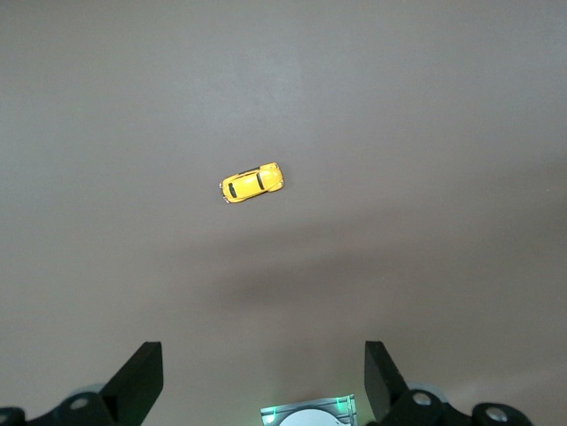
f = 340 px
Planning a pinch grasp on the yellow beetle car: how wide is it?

0.046 meters.

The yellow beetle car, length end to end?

0.107 meters.

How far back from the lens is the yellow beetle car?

0.582 meters.

